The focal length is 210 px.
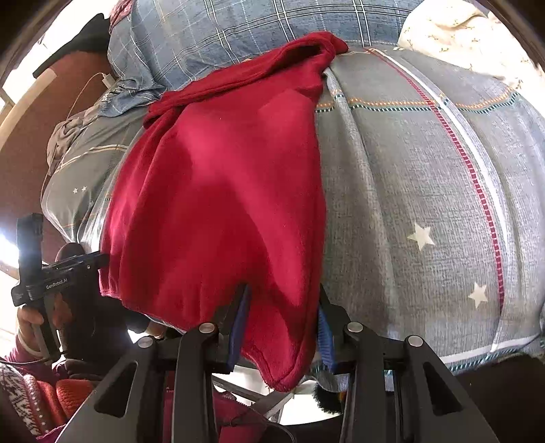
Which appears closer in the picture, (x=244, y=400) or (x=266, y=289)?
(x=266, y=289)

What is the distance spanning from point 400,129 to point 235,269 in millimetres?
161

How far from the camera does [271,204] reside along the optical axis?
0.398 ft

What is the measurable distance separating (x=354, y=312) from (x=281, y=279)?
0.045 meters

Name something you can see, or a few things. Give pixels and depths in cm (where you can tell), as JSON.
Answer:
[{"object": "white cable", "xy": [108, 80]}, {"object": "blue plaid quilt", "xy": [238, 27]}, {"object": "red fleece garment", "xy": [221, 187], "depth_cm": 15.4}, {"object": "grey patterned bedcover", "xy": [408, 204], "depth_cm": 11.0}]

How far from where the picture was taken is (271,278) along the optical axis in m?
0.117

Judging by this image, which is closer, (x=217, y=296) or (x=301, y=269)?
(x=301, y=269)

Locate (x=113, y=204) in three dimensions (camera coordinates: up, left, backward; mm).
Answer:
(44, 251, -252)

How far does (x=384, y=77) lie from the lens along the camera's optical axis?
0.165 metres

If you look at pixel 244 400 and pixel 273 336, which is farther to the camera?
pixel 244 400

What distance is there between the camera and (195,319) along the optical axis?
130 mm

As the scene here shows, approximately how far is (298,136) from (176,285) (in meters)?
0.142

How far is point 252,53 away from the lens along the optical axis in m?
0.340

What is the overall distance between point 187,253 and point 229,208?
0.161 feet

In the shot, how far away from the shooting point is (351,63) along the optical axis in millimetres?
206

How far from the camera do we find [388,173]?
0.122m

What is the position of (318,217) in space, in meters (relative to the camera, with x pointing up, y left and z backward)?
(0.009, -0.024, -0.116)

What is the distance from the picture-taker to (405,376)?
53 mm
